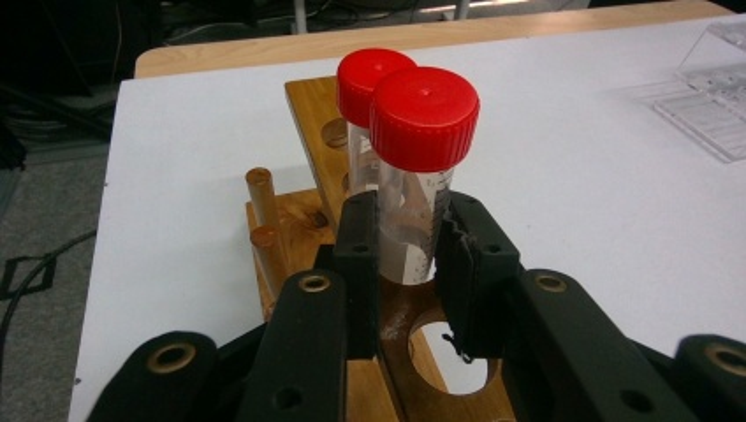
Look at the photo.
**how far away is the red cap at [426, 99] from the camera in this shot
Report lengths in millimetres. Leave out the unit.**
67

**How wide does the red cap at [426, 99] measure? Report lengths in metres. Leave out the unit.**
0.018

